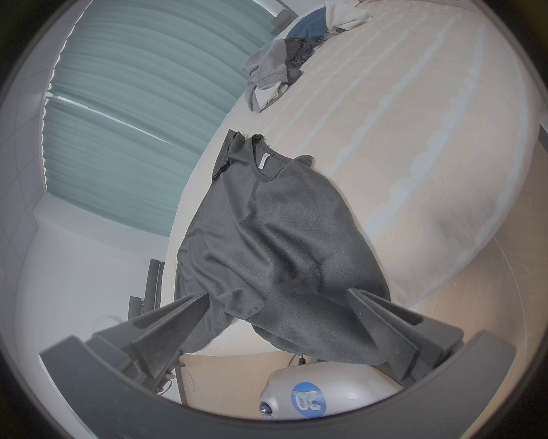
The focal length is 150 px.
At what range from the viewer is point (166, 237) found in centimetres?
237.6

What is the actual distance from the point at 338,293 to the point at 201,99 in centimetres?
177.5

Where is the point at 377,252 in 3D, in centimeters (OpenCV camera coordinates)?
(8.1, 2.6, 9.9)

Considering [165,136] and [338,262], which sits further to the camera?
[165,136]

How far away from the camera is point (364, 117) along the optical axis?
134mm

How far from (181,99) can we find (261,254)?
5.743ft

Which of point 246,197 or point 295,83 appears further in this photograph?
point 295,83

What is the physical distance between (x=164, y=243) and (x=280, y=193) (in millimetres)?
2899

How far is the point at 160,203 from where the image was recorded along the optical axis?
1.867 meters

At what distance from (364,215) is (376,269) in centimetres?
4.5

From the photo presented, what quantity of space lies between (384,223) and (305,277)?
0.270 ft

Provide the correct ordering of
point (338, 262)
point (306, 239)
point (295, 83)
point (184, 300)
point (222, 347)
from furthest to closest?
point (295, 83), point (222, 347), point (306, 239), point (338, 262), point (184, 300)

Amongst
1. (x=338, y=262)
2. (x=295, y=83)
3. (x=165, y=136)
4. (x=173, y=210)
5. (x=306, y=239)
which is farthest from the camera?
(x=173, y=210)

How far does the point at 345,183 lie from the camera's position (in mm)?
135

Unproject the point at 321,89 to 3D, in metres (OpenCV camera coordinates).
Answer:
(0.089, -0.239, 0.211)

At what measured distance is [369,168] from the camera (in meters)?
0.119

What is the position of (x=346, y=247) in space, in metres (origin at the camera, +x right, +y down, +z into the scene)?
(0.060, 0.022, 0.112)

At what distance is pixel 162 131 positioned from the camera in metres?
1.213

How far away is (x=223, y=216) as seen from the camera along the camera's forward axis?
0.313 m

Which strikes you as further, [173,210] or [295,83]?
[173,210]

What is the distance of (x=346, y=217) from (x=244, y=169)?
256 mm

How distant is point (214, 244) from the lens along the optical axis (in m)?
0.298

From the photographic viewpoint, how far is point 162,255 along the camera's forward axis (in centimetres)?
212.6
